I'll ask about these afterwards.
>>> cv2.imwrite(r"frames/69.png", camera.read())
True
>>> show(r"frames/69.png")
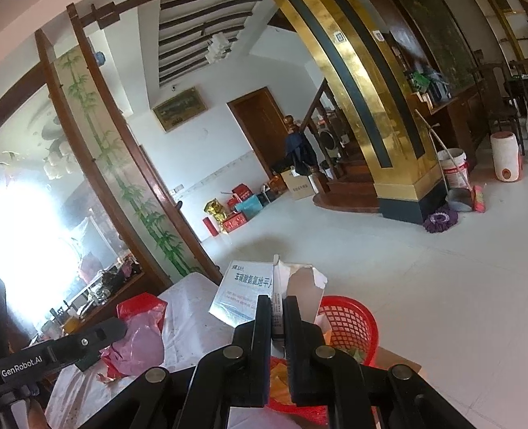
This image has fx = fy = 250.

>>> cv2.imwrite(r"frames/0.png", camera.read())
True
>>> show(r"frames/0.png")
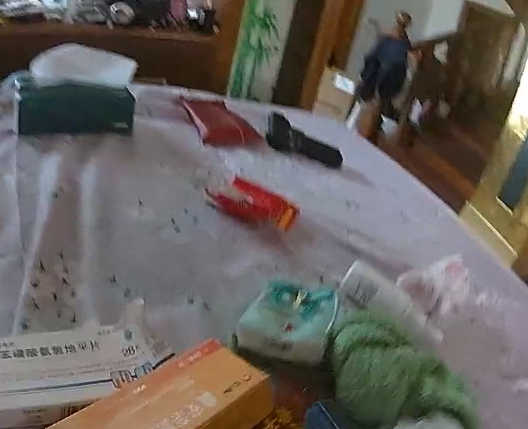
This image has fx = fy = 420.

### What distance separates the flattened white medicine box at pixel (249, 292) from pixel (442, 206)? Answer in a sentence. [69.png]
The distance separating the flattened white medicine box at pixel (249, 292) and pixel (442, 206) is roughly 2.13m.

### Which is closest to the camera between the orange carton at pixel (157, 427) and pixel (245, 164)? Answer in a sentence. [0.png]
When the orange carton at pixel (157, 427) and pixel (245, 164) are compared by distance to the camera, the closer is the orange carton at pixel (157, 427).

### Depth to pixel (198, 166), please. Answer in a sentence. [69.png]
From where the picture was taken, pixel (198, 166) is about 4.62m away.

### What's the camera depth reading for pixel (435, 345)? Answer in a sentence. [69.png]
The camera depth at pixel (435, 345) is 0.84m.

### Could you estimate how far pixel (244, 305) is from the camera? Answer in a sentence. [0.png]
The distance from the camera to pixel (244, 305) comes out to 0.31m.

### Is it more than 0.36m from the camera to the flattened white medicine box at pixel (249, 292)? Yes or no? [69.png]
no

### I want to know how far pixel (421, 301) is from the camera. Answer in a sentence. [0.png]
The distance between the lens and pixel (421, 301) is 0.35m.

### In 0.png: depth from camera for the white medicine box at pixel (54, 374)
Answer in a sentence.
The white medicine box at pixel (54, 374) sits 0.19m from the camera.

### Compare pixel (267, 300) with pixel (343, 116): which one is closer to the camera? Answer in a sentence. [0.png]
In the comparison between pixel (267, 300) and pixel (343, 116), the closer to the camera is pixel (267, 300).

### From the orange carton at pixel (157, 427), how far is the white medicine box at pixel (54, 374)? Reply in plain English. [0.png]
Straight-line distance, the orange carton at pixel (157, 427) to the white medicine box at pixel (54, 374): 0.07m.

